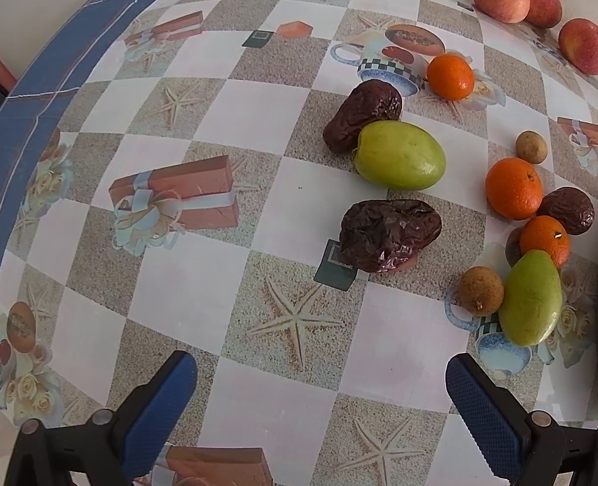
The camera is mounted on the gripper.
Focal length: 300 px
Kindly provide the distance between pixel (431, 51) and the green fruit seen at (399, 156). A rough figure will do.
Approximately 15 cm.
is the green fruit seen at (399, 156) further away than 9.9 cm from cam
Yes.
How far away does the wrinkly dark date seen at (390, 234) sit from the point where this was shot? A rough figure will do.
Approximately 13 cm.
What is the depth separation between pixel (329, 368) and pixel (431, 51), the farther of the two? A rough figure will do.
Approximately 6 cm.
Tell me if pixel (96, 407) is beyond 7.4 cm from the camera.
Yes.
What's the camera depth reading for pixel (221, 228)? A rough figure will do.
Approximately 18 cm.
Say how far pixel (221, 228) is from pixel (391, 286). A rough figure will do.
Approximately 10 cm.
